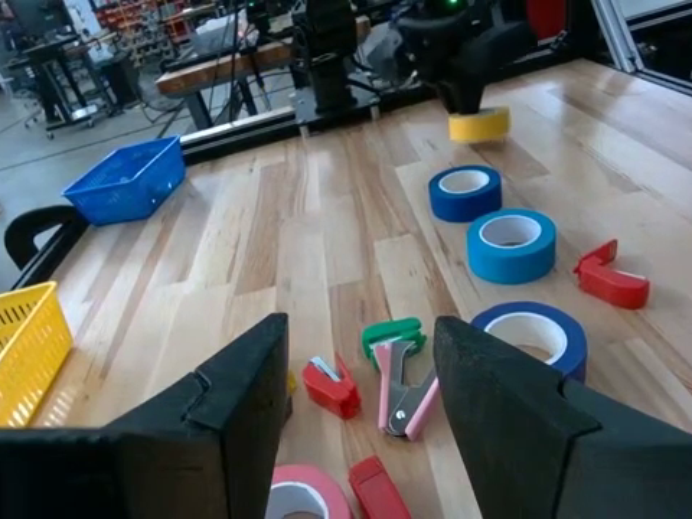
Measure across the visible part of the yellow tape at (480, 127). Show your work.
Actual size ≈ 6.5 cm
Opposite edges: (448, 130), (510, 121)
Size in pixels = √((510 - 448)² + (130 - 121)²) = 63 px
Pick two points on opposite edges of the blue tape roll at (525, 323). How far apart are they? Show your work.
Actual size ≈ 5.6 cm
Opposite edges: (495, 305), (585, 356)
Size in pixels = √((585 - 495)² + (356 - 305)²) = 103 px
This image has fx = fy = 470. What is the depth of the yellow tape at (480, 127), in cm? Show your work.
Depth = focal length × actual size / size in pixels = 470 × 6.5 / 63 = 48.5 cm
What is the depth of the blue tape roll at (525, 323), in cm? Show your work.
Depth = focal length × actual size / size in pixels = 470 × 5.6 / 103 = 25.6 cm
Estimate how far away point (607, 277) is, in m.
0.285
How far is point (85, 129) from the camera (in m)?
4.813
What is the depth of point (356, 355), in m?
0.310
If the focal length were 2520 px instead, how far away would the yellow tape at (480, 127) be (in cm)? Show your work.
Depth = focal length × actual size / size in pixels = 2520 × 6.5 / 63 = 260.0 cm
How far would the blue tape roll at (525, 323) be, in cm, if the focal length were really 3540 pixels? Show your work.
Depth = focal length × actual size / size in pixels = 3540 × 5.6 / 103 = 192.5 cm
